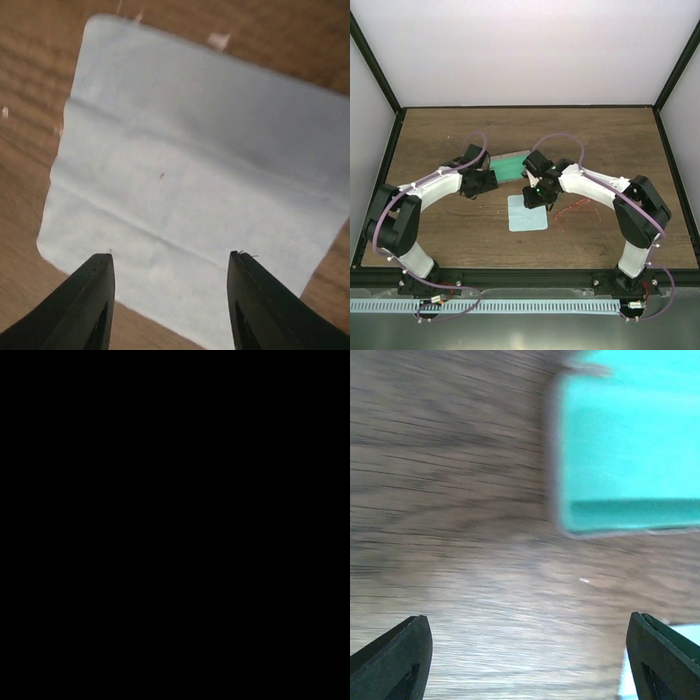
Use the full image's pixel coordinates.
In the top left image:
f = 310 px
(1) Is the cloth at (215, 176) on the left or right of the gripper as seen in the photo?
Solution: right
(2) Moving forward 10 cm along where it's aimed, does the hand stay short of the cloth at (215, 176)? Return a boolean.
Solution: false
